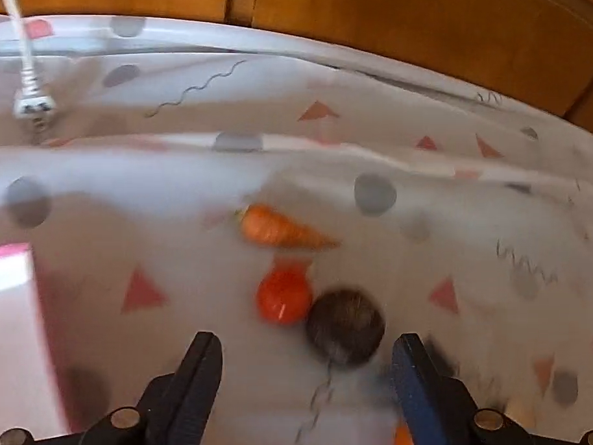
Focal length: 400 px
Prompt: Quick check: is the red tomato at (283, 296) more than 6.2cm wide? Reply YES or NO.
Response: NO

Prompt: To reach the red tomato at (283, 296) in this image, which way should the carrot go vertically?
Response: down

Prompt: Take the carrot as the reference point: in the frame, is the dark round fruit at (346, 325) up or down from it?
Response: down

